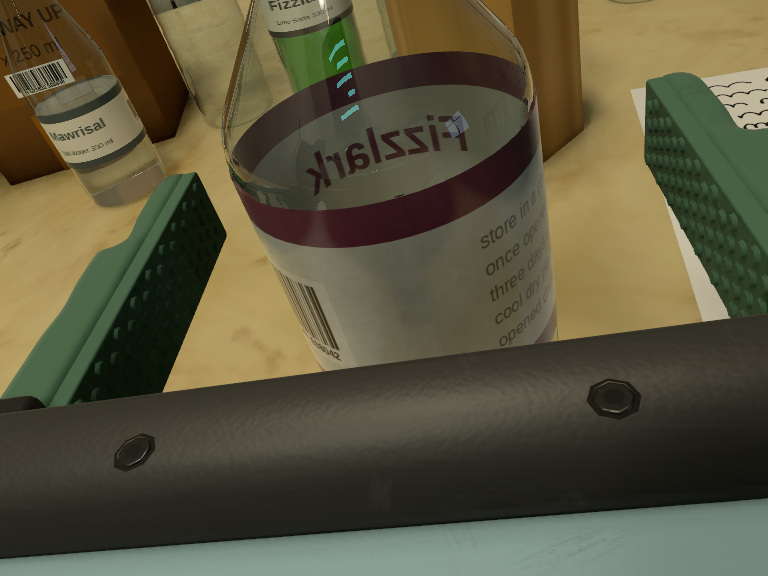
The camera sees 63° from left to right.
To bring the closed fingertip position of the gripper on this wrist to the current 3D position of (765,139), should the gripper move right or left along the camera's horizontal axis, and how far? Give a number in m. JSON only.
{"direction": "right", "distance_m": 0.057}

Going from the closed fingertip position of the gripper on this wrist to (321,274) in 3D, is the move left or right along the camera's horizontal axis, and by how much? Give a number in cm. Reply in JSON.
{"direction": "left", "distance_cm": 1.9}

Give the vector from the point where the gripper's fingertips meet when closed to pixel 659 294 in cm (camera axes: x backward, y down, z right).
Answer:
(-10.9, 3.2, 10.7)

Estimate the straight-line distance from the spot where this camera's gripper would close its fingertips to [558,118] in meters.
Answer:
0.228

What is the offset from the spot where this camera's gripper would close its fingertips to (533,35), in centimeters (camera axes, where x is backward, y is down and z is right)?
(-16.0, -9.6, 6.7)

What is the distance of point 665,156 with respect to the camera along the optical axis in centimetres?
12.6

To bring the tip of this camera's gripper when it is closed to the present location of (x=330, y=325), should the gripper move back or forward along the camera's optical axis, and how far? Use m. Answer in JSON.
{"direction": "back", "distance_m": 0.027}

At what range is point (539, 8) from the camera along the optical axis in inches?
12.03

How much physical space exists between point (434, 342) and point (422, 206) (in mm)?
30

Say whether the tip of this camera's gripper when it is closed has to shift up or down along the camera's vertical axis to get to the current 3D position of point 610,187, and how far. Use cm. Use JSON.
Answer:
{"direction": "up", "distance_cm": 2.2}

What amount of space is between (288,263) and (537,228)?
0.048 m

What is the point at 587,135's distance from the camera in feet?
1.197

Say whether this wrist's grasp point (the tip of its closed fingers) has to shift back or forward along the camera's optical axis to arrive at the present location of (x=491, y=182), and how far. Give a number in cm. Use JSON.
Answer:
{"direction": "back", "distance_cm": 4.6}

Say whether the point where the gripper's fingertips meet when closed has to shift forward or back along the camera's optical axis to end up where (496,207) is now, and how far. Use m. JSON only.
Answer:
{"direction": "back", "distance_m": 0.043}

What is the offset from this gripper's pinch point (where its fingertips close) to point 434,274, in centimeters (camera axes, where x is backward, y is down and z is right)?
(4.1, 2.7, 0.2)

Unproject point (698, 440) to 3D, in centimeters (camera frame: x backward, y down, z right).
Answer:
(-5.3, 1.3, 2.7)

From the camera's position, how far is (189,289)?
140 millimetres

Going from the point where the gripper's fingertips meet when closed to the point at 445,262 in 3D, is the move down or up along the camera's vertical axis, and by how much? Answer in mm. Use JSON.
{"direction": "down", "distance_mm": 25}

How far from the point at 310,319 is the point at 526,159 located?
0.052 metres

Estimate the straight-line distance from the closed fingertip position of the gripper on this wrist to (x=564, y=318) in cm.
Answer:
13.8
